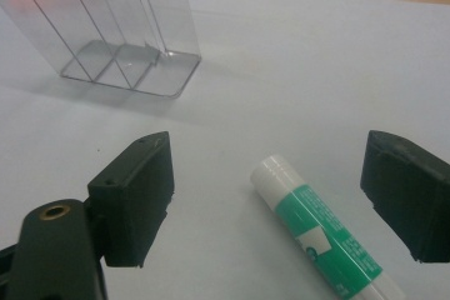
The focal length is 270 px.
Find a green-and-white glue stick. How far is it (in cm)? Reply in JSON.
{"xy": [358, 279], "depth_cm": 12.5}
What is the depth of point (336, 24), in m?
0.277
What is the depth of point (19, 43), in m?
0.289
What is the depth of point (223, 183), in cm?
18.5
